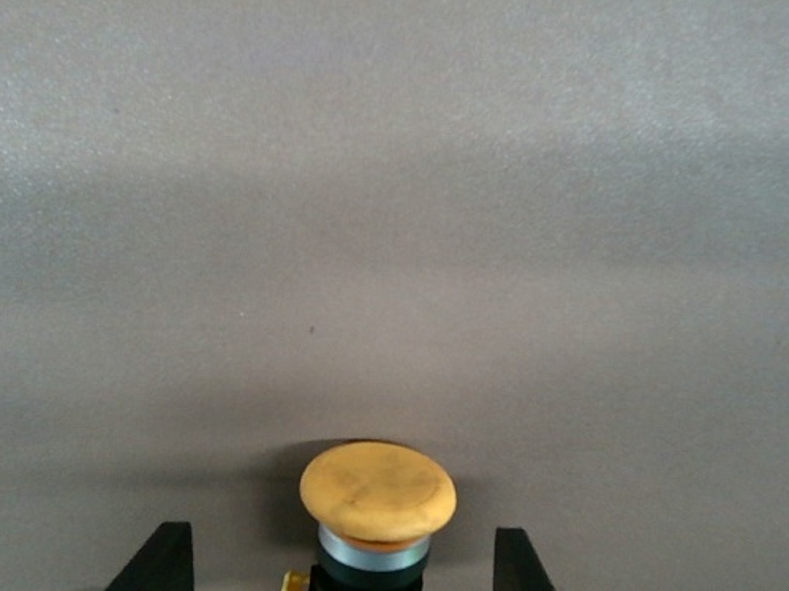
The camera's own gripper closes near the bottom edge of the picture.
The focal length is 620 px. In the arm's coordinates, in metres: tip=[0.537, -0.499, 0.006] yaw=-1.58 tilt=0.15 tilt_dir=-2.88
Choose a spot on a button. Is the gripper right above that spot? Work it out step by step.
Button: at (378, 493)
Where the gripper would land: (342, 570)
Error right in the image ~ 0.010 m
Error up in the image ~ 0.028 m
Image right, in the arm's axes = (cos(yaw), sin(yaw)) = (cos(-1.58), sin(-1.58)) = (-0.009, -1.000)
Image up, in the arm's axes = (-sin(yaw), cos(yaw)) = (1.000, -0.009)
Move = error right * image right + error up * image up = 0.010 * (-0.009, -1.000) + 0.028 * (1.000, -0.009) = (0.028, -0.010) m
Goal = tip + move = (0.537, -0.499) + (0.028, -0.010) = (0.565, -0.509) m
Distance to move = sqrt(0.028**2 + (-0.010)**2) = 0.030 m
Lined up (within 0.02 m)? 0.030 >= 0.02, so no
